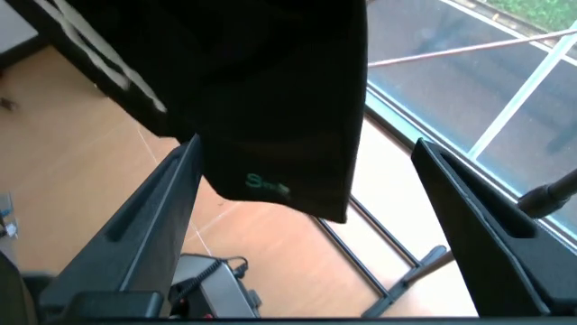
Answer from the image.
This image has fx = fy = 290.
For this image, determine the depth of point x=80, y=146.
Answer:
It's roughly 153.8 cm from the lens.
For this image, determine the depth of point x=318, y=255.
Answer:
It's roughly 115.1 cm from the lens.
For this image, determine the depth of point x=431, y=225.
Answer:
It's roughly 114.3 cm from the lens.
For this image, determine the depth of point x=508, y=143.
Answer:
It's roughly 111.7 cm from the lens.
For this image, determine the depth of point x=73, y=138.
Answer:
It's roughly 157.5 cm from the lens.
